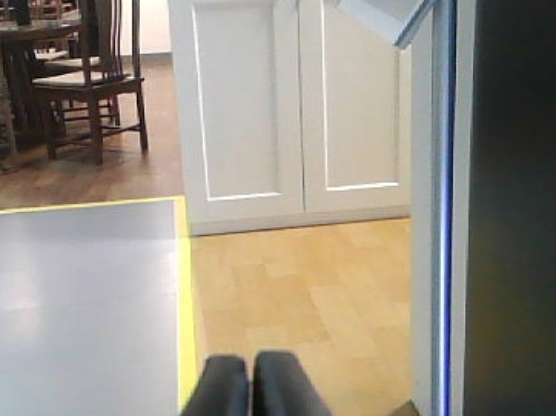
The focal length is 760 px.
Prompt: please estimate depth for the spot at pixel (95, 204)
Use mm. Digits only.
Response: 2821

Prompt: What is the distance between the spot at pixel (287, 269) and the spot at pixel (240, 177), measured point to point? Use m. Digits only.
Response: 0.410

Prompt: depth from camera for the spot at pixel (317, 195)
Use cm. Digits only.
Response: 252.3

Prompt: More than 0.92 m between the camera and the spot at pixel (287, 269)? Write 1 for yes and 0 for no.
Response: 1

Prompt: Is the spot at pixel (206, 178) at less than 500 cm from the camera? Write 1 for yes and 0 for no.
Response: 1

